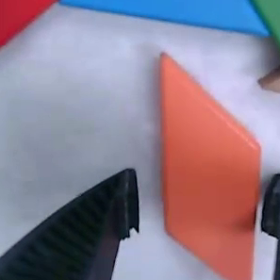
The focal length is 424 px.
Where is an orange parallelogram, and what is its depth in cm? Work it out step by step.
Pixel: (208, 172)
Edges: (161, 175), (260, 173)
Apparent size = √((260 - 161)² + (175 - 173)²) = 99 px
Real size ≈ 2.4 cm
Distance from the camera = focal length × real size / apparent size = 424 × 2.4 / 99 = 10.3 cm
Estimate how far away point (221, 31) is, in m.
0.095
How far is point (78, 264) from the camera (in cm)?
8.9
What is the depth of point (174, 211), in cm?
10.9
